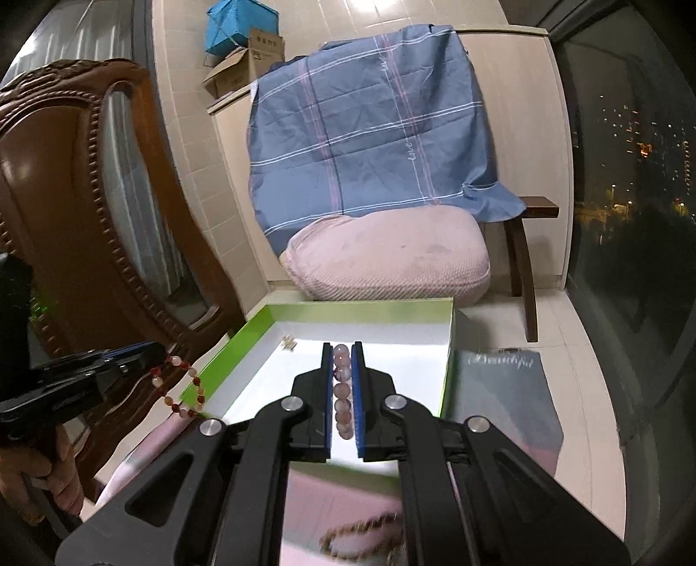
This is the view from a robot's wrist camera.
Is pixel (539, 213) located more distant from the camera compared to pixel (399, 202)? Return a boolean.
False
Tell me the distance from the viewpoint to pixel (322, 274).
430 mm.
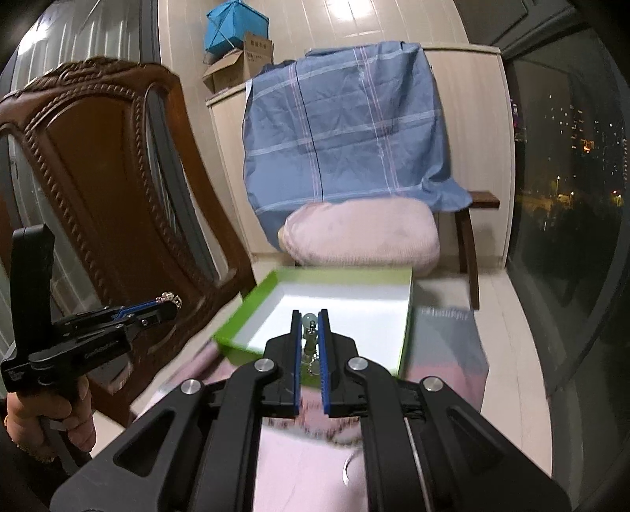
Is pixel (357, 204) located more distant from the camera compared to pixel (468, 390)? Return a boolean.
True
Tell me the distance from the viewpoint to pixel (397, 204).
665 mm.
